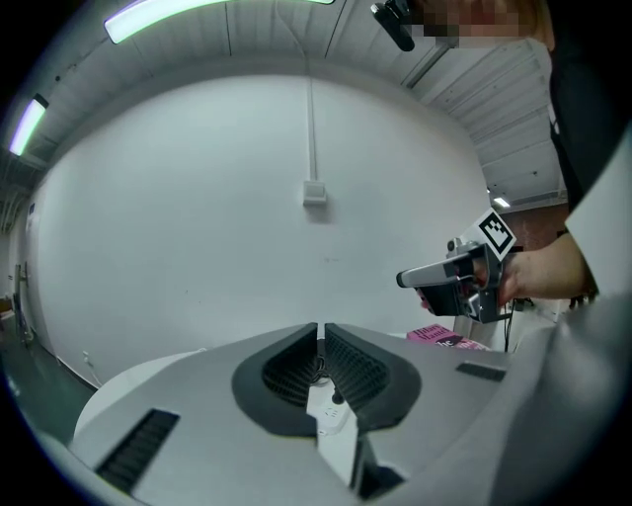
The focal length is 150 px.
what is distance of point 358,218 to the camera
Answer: Around 0.616 metres.
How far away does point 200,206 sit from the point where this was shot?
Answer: Around 0.472 metres.
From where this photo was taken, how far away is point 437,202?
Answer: Around 0.755 metres.
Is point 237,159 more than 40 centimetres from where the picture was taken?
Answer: Yes.
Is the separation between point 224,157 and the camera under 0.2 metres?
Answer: No.
